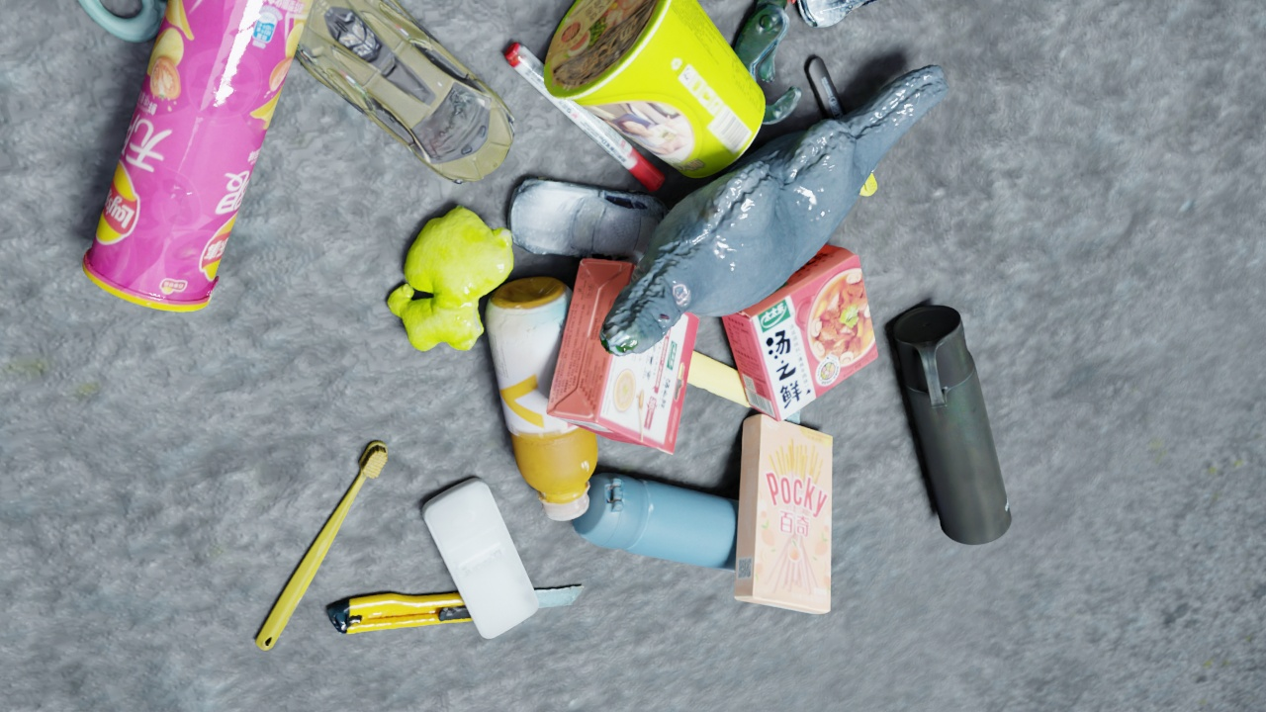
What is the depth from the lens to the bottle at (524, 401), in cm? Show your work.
Opposite edges: (524, 277), (566, 521)
Real span parallel to the image plane ≈ 18.6 cm
Span in the image = √((566 − 524)² + (521 − 277)²) = 248 px
Focal length ≈ 910 px
Distance from the camera = focal length × real span ÷ span in the image = 910 × 18.6 ÷ 248 = 68.2 cm
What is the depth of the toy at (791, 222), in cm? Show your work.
Opposite edges: (602, 325), (945, 94)
Real span parallel to the image plane ≈ 29.4 cm
Span in the image = √((945 − 602)² + (325 − 94)²) = 414 px
Distance from the camera = focal length × real span ÷ span in the image = 910 × 29.4 ÷ 414 = 64.6 cm
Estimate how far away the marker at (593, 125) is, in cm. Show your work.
Opposite edges: (507, 46), (660, 187)
Real span parallel to the image plane ≈ 14.6 cm
Span in the image = √((660 − 507)² + (187 − 46)²) = 208 px
Distance from the camera = focal length × real span ÷ span in the image = 910 × 14.6 ÷ 208 = 63.9 cm
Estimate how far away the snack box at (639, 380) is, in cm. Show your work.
Opposite edges: (632, 264), (595, 433)
Real span parallel to the image plane ≈ 12.7 cm
Span in the image = √((632 − 595)² + (433 − 264)²) = 173 px
Distance from the camera = focal length × real span ÷ span in the image = 910 × 12.7 ÷ 173 = 66.8 cm
